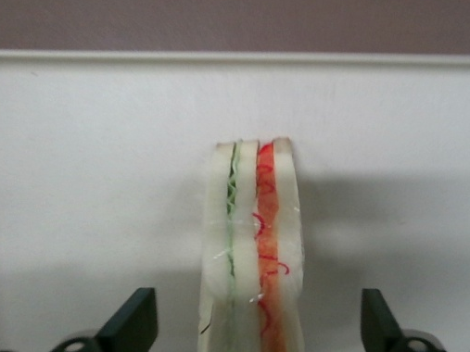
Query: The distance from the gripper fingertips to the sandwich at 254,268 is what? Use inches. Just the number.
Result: 0.5
